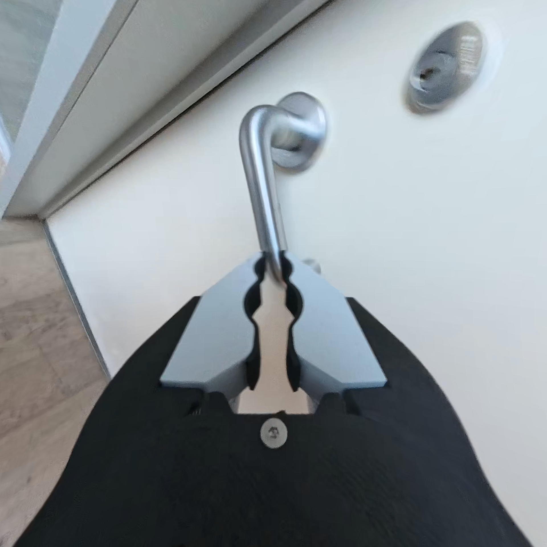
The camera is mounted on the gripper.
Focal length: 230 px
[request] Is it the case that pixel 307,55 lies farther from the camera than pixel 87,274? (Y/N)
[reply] N
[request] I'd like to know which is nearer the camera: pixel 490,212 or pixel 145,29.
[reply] pixel 490,212
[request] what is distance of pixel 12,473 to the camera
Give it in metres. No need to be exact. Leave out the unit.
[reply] 0.64
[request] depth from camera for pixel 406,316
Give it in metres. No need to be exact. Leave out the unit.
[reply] 0.18
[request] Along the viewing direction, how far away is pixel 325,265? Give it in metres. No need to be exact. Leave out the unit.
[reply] 0.20
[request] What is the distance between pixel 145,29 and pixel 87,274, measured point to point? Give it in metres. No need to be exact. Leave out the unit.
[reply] 0.64
